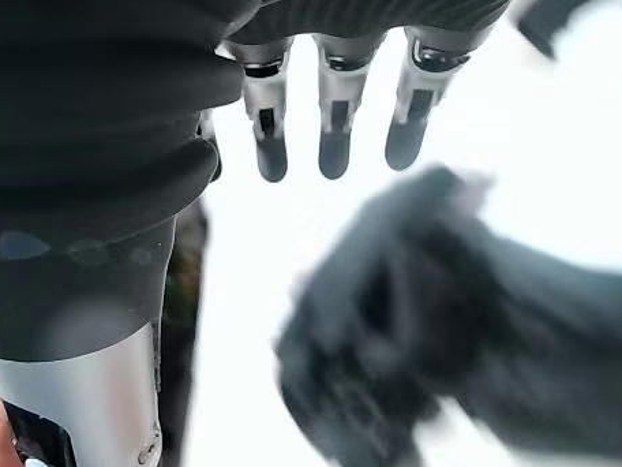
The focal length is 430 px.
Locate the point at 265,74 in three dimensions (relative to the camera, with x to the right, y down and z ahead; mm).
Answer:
(-15, -51, 148)

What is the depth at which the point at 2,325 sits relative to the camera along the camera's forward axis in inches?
2.46

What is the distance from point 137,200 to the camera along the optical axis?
6.1 cm

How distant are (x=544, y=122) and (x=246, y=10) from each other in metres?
0.354

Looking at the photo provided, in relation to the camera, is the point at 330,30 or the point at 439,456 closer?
the point at 330,30

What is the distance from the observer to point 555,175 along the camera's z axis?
344mm

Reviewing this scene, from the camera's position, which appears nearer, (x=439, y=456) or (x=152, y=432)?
(x=152, y=432)

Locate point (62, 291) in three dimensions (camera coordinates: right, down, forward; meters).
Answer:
(-0.038, 0.009, 0.062)

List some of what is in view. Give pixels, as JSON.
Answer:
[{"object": "dark cloth", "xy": [498, 332]}]

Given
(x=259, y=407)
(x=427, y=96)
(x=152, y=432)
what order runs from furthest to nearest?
(x=259, y=407) > (x=427, y=96) > (x=152, y=432)

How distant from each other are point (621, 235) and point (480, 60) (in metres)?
0.212

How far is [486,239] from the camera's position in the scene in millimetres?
366

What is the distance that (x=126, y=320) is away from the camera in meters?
0.071

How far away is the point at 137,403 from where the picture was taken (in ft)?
0.269

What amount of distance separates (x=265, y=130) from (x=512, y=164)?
0.856ft

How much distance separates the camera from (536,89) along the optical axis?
1.257 ft

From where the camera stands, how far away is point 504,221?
1.180 feet

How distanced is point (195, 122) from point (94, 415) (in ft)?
0.186
